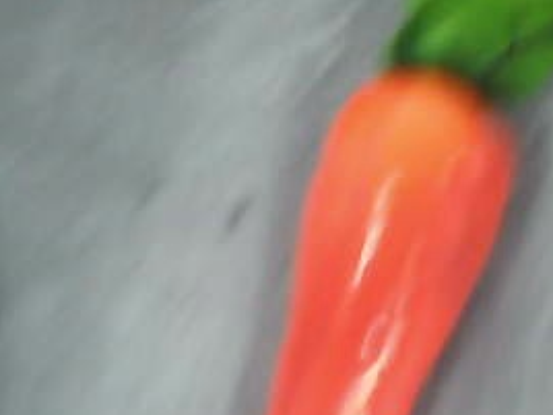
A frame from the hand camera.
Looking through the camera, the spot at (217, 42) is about 25.1 centimeters away.
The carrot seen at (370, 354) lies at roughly 19.4 centimeters from the camera.
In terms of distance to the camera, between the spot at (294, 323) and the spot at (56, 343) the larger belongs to the spot at (56, 343).
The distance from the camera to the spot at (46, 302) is 24.4 centimeters.
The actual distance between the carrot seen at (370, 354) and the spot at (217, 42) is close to 10.0 centimeters.
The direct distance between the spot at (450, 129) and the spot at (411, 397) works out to 5.8 centimeters.
